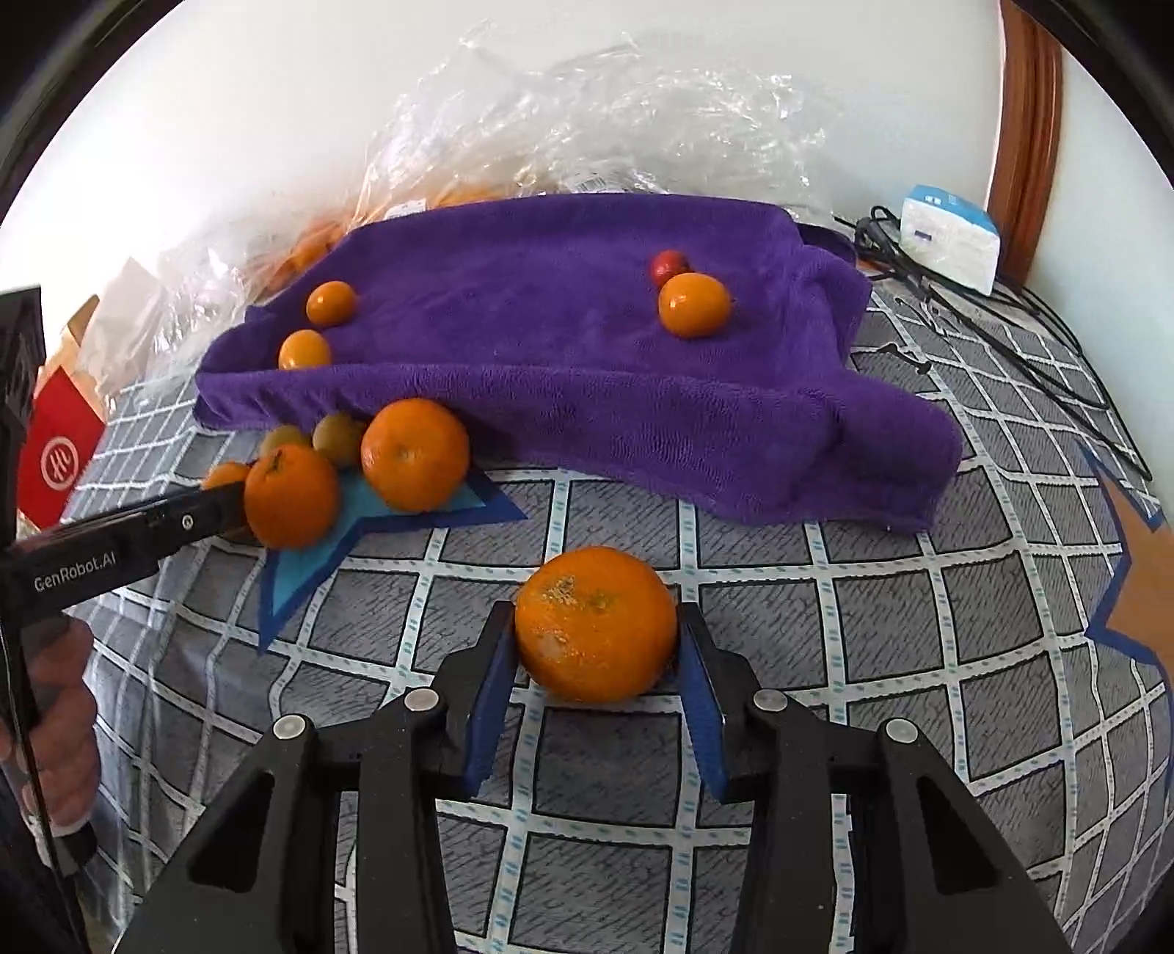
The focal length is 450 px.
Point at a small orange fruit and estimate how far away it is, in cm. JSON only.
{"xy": [596, 614], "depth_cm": 9.9}
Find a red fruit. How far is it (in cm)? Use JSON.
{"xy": [670, 263], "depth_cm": 20.8}
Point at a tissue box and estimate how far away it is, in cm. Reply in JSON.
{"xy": [935, 227], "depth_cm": 22.7}
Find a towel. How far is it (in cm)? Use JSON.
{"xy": [515, 312], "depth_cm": 22.3}
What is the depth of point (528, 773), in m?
0.102
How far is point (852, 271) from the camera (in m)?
0.165
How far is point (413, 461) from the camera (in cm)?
13.8
